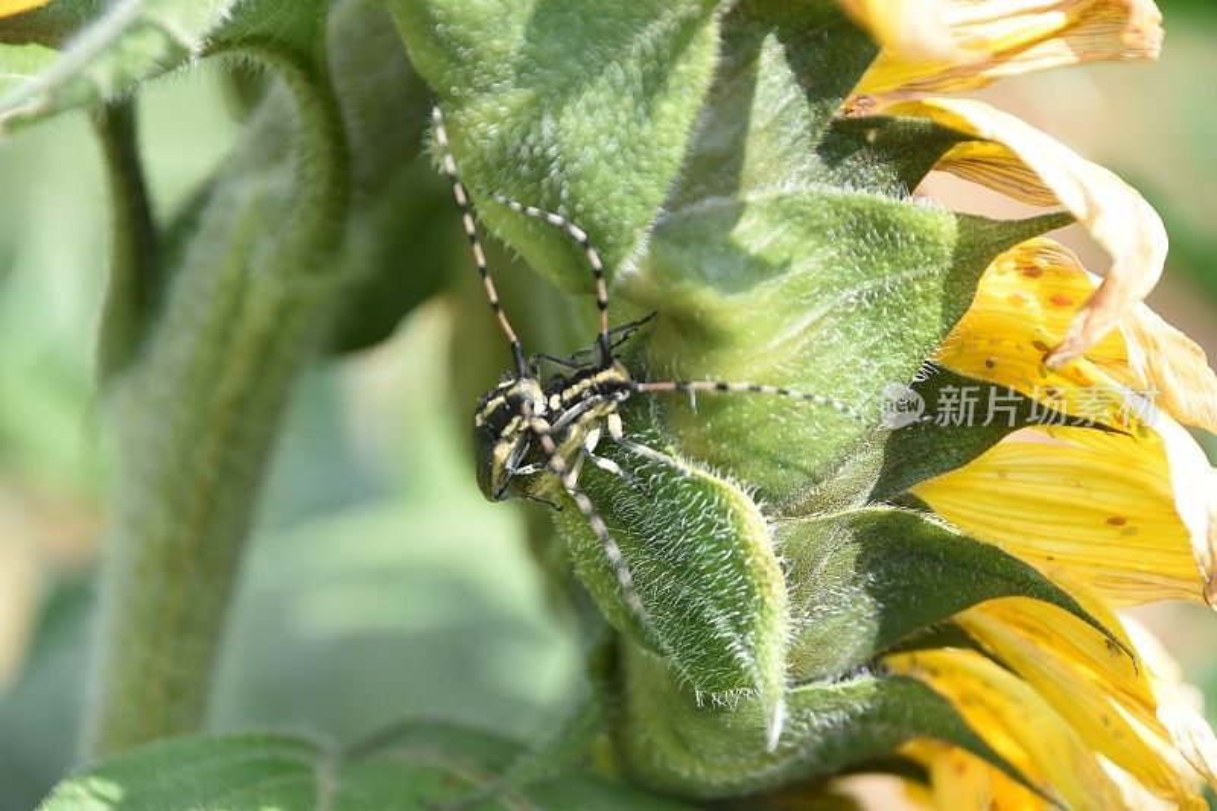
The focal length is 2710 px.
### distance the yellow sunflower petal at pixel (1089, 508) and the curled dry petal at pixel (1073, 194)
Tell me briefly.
approx 3.1 cm

